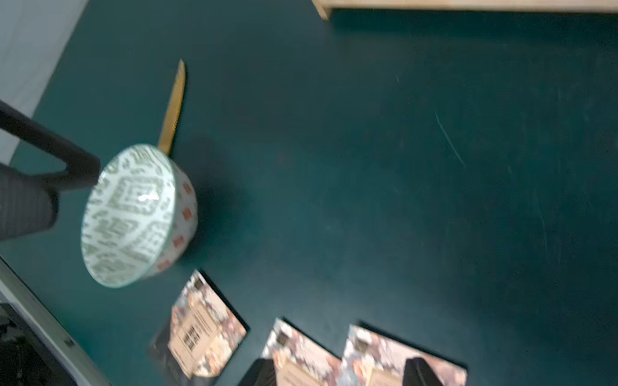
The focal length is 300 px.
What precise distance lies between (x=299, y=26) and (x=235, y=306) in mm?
270

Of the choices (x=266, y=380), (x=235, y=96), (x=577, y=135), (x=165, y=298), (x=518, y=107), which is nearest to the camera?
(x=266, y=380)

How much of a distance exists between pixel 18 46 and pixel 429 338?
0.699 meters

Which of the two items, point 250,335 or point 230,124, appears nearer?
point 250,335

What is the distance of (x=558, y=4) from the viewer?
0.201 meters

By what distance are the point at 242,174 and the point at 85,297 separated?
23.5 centimetres

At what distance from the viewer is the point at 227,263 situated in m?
0.285

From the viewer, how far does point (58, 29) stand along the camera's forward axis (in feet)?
1.814

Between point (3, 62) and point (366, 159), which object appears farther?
point (3, 62)

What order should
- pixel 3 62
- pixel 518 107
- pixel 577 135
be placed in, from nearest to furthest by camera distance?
pixel 577 135 → pixel 518 107 → pixel 3 62

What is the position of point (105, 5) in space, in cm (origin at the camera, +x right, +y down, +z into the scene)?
(-33.3, -28.7, 53.9)

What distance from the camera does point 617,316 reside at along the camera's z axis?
15.7cm

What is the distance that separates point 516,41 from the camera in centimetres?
22.6

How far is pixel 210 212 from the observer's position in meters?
0.311

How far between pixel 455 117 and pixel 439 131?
0.016m

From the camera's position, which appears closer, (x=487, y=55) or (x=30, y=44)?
(x=487, y=55)

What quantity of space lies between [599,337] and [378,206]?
0.152 metres

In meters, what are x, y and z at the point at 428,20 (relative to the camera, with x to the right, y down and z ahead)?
(0.105, -0.141, 0.265)

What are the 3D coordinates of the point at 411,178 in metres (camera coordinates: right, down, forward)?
(0.081, -0.010, 0.232)

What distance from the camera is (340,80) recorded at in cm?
28.8

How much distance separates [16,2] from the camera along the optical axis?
0.510 meters

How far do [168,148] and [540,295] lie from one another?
0.372 m

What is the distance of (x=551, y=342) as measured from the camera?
167 mm
